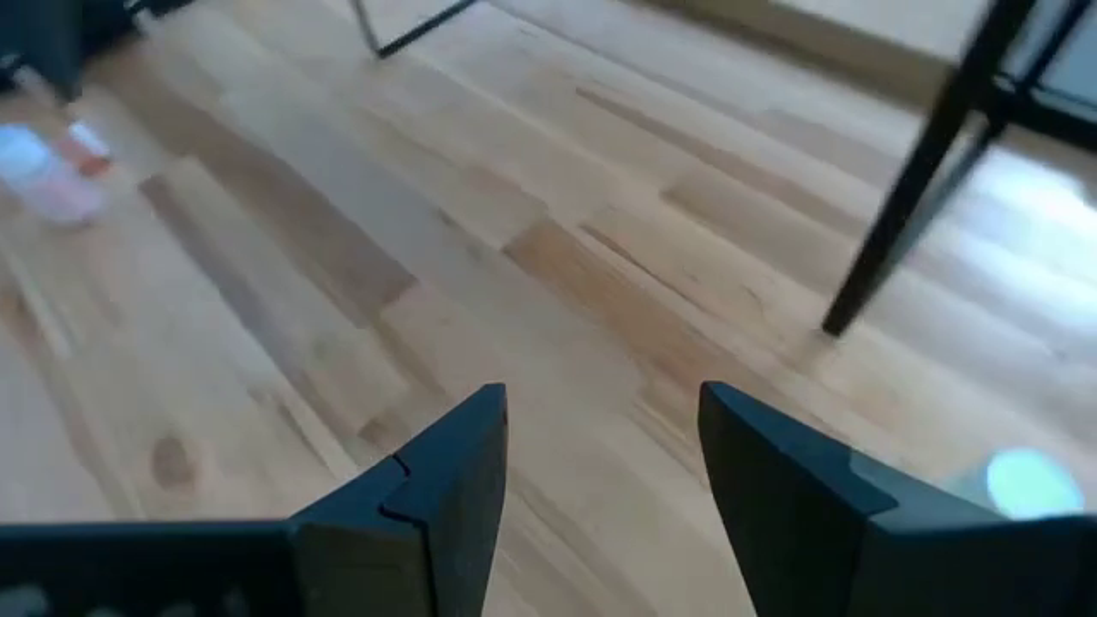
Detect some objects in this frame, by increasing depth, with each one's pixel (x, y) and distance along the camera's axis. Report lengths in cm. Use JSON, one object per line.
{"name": "black metal stand", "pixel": [911, 206], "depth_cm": 19.6}
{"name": "clear plastic bottle", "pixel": [45, 182], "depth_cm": 34.8}

